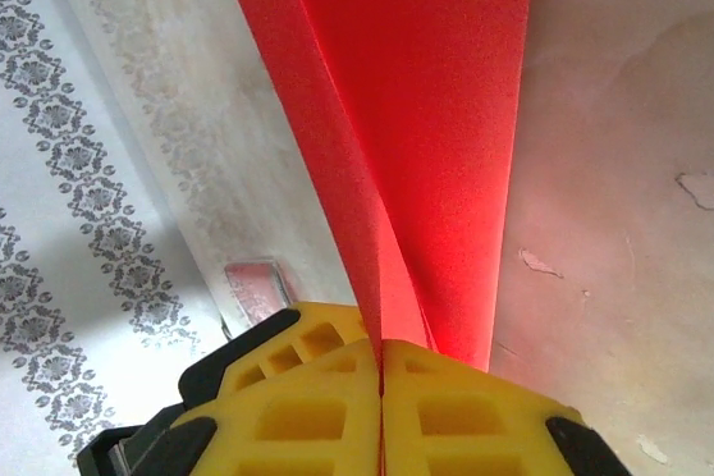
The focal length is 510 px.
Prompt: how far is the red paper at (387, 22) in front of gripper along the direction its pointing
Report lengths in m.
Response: 0.063 metres

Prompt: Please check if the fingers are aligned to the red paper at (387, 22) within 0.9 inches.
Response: no

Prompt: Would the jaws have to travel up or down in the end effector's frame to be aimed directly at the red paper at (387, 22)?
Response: up

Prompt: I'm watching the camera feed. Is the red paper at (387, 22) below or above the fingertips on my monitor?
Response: above

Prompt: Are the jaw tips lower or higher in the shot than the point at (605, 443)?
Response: higher

